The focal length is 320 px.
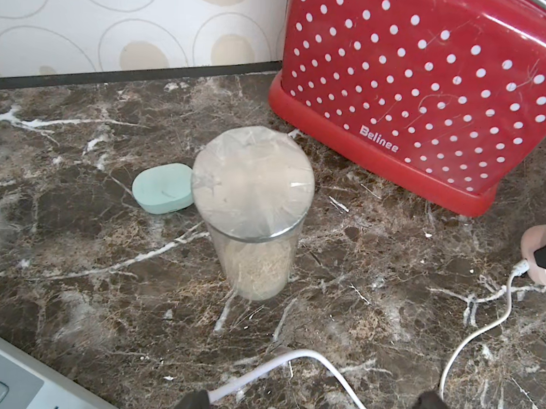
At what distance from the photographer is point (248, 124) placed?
40.0 centimetres

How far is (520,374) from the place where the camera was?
0.277 m

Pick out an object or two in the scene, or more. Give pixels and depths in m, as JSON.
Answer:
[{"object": "glossy red toaster", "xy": [426, 89], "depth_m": 0.263}]

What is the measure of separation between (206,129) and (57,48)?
7.87 inches

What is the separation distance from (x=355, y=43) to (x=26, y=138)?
0.349 metres

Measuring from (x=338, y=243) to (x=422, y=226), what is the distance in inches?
3.88

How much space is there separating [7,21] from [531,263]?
0.599 meters

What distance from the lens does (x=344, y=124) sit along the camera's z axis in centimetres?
34.2

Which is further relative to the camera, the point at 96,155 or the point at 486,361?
the point at 96,155

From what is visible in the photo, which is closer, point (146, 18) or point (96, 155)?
point (96, 155)

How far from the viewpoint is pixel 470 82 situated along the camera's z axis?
240 mm

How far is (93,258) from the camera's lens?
0.322 metres

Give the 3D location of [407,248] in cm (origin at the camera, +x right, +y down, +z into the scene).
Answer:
(14.6, 4.4, 33.3)

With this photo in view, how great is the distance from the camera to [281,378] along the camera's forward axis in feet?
0.906

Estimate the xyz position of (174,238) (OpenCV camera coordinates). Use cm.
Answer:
(-9.5, 3.3, 33.2)

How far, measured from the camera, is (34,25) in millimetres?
404

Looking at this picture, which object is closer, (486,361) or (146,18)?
(486,361)

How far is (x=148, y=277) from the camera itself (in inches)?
12.39
